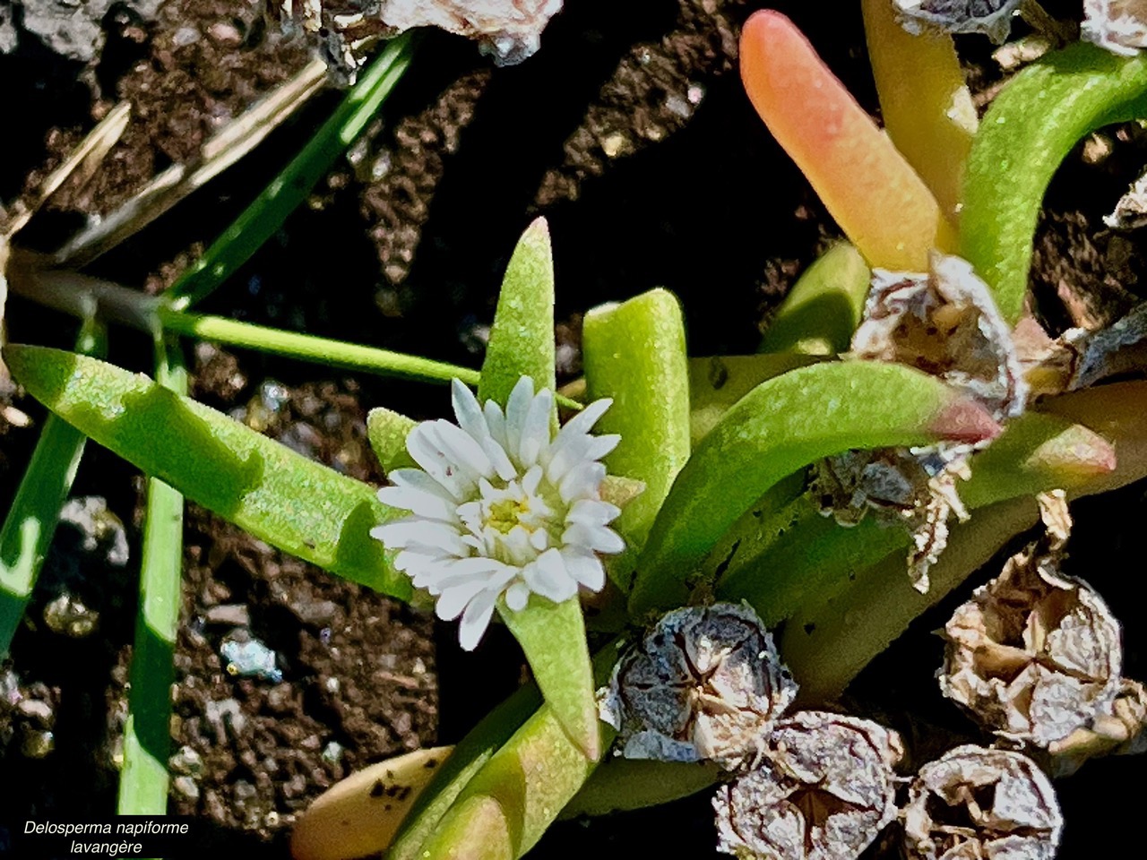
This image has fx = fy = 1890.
In this picture, how far from the camera is the white flower at pixel (502, 507)? -> Close to 73 mm.
Which is closer to where the photo was taken from, the spot at (150, 33) or the orange-tipped succulent leaf at pixel (840, 147)? -> I'd say the orange-tipped succulent leaf at pixel (840, 147).
Determine the distance from the orange-tipped succulent leaf at pixel (840, 147) to the green stem at pixel (156, 634). -> That's roughly 37 mm.
The spot at (452, 243) to the white flower at pixel (502, 507), how far? -> Roughly 27 mm.
Using depth, how far is the white petal at pixel (517, 414) from the spot at (717, 66)? -> Roughly 32 mm in a straight line.
I'd like to know the distance between the spot at (390, 183) and the spot at (150, 33). -> The distance is about 15 mm.
Depth estimate for the white petal at pixel (517, 414), please. -> I'd estimate 72 mm.
